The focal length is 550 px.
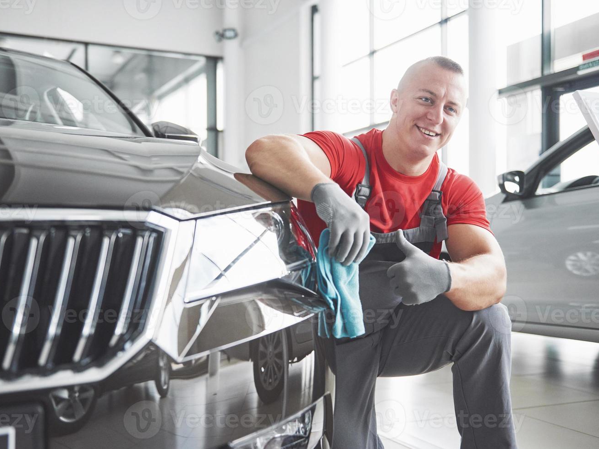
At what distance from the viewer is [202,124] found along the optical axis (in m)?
10.9

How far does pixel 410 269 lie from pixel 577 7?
5677 millimetres

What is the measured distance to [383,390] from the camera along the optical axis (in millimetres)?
2282

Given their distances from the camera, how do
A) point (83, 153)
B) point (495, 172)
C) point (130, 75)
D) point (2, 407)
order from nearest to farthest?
1. point (2, 407)
2. point (83, 153)
3. point (495, 172)
4. point (130, 75)

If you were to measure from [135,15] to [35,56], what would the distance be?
9.30 meters

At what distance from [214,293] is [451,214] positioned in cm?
102

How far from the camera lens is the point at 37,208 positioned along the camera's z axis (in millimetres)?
696

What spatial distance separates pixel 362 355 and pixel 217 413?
2.31 ft

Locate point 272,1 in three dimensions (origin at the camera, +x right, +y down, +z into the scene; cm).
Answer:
(-49, -400, 982)

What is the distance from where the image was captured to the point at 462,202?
162cm

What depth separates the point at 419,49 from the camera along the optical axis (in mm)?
7324

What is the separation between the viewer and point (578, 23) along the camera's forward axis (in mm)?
5681

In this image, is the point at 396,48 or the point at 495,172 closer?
the point at 495,172

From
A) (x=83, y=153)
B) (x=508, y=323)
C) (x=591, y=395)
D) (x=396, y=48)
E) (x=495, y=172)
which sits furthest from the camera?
(x=396, y=48)

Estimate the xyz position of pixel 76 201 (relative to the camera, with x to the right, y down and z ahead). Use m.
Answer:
(-0.30, -0.03, 0.73)

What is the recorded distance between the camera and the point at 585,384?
235 centimetres

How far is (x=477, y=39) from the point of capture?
18.8ft

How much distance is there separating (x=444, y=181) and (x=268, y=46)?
918 cm

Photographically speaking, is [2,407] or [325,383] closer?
[2,407]

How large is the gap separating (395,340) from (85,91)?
1.31 metres

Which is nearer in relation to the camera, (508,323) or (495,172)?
(508,323)

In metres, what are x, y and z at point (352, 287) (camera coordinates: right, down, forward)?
(0.11, 0.13, 1.14)

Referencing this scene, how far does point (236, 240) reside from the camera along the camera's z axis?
2.85 feet
